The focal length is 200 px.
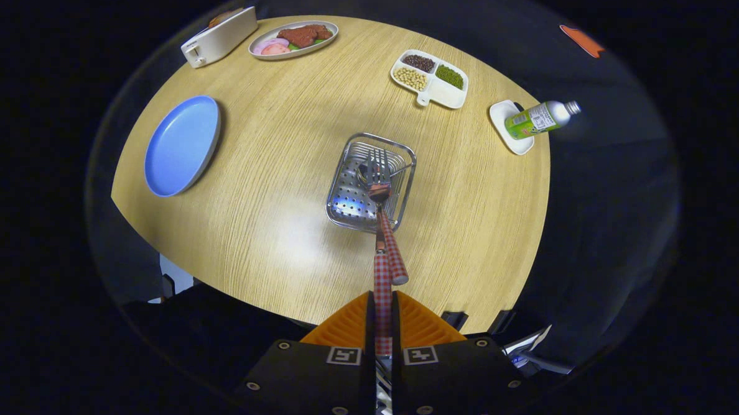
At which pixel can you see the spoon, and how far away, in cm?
(382, 289), 13.4 cm

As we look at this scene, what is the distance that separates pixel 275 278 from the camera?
264 mm

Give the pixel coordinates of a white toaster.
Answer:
(219, 35)

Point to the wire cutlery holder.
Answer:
[347, 195]

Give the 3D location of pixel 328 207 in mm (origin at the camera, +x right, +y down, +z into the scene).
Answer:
(-57, -1, 277)

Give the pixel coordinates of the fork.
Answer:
(395, 258)

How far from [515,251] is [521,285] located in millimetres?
111

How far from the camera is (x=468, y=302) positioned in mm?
311

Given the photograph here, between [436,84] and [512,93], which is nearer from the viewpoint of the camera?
[436,84]

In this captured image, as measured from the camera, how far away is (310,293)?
271 mm

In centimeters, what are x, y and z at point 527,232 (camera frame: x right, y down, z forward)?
(33.4, 5.9, 33.7)

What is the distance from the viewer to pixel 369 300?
0.126 m

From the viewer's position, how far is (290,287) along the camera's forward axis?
0.266 meters

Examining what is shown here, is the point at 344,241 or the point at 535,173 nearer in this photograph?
the point at 344,241

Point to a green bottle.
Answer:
[540,118]

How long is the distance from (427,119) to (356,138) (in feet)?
0.430

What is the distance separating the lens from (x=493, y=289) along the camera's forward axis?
0.321m

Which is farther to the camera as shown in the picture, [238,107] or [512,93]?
[512,93]

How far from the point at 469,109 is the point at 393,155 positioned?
0.211 m

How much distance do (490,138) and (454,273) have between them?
0.983ft

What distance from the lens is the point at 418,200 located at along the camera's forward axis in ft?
0.988

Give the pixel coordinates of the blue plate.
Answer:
(182, 146)

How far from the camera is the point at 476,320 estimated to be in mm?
314
